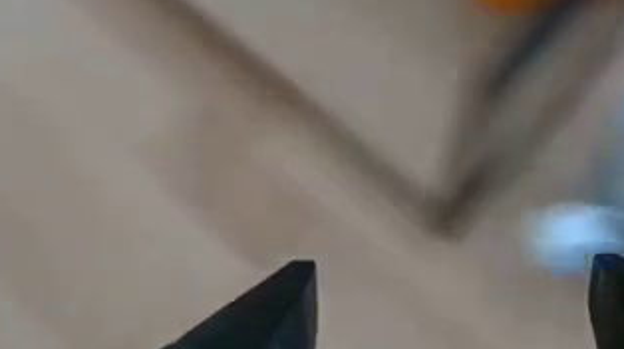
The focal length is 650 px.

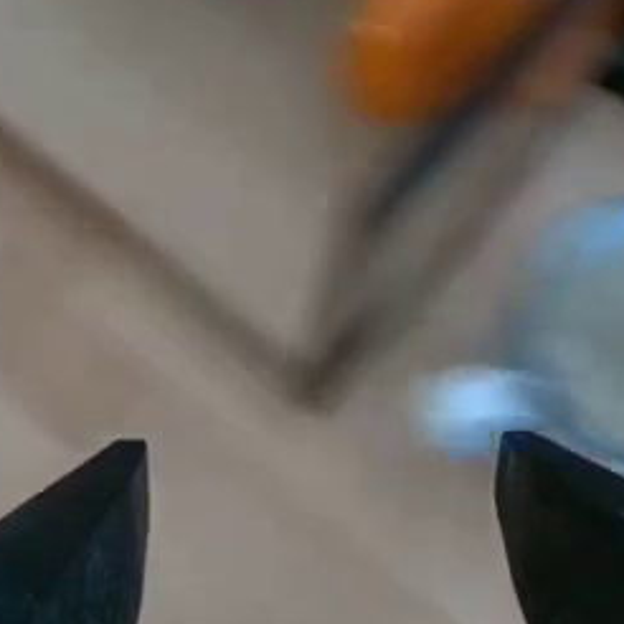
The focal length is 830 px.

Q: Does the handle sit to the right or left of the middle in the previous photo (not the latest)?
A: Right.
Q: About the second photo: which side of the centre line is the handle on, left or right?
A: Right.
